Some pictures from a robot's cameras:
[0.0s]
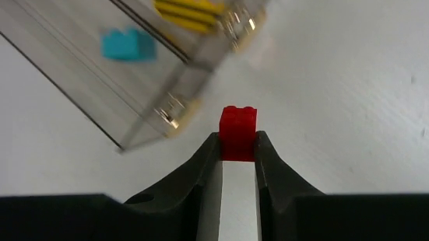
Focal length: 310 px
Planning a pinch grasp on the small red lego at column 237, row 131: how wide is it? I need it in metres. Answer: 0.017 m
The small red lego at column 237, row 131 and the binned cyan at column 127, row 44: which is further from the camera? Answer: the binned cyan
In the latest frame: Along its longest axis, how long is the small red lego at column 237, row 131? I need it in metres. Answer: 0.024 m
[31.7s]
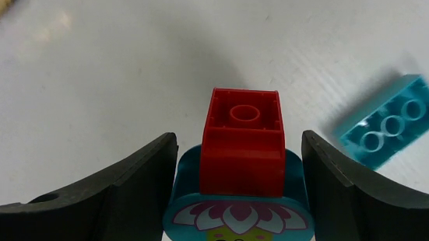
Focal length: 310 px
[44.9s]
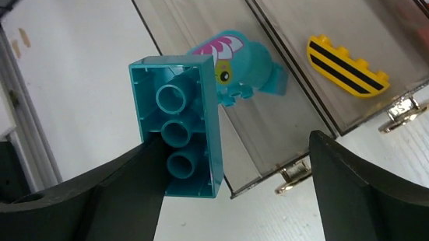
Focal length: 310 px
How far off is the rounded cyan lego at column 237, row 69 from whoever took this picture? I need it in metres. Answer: 0.201 m
